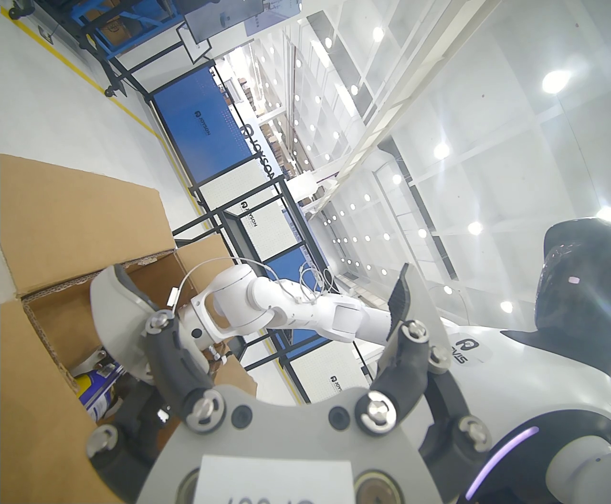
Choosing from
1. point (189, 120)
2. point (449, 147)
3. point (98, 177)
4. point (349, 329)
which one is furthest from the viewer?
point (449, 147)

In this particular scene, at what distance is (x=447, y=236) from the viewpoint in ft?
19.05

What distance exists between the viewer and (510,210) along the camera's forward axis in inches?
184.02

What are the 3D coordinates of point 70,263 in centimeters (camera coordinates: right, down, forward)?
(-21.8, 0.7, 21.3)

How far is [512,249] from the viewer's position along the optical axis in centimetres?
468.6

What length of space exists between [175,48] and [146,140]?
114.7 centimetres

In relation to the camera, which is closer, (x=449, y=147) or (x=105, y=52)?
(x=105, y=52)

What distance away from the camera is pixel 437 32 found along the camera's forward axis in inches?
141.61

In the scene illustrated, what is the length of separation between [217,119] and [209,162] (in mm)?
592

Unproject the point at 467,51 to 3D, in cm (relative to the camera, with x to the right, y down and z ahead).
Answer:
(339.1, -396.2, 401.2)

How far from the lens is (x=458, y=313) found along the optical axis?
6.14 m

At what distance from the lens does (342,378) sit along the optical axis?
10.702 feet

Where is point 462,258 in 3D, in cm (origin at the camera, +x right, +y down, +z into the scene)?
(439.5, 6.1, 576.5)

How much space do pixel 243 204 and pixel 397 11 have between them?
445.6 cm

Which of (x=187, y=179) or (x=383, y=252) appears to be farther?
(x=383, y=252)

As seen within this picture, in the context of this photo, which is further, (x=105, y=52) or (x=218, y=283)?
(x=105, y=52)

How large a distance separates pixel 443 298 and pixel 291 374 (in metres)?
5.29

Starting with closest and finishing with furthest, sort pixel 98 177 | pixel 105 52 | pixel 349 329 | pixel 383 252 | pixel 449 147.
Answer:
pixel 98 177 → pixel 349 329 → pixel 105 52 → pixel 449 147 → pixel 383 252

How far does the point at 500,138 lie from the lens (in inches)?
167.35

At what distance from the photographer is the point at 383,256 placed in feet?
24.53

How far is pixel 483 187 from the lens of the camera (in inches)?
195.05

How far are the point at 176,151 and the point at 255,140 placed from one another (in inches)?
43.65

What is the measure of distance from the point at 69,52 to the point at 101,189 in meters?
2.70
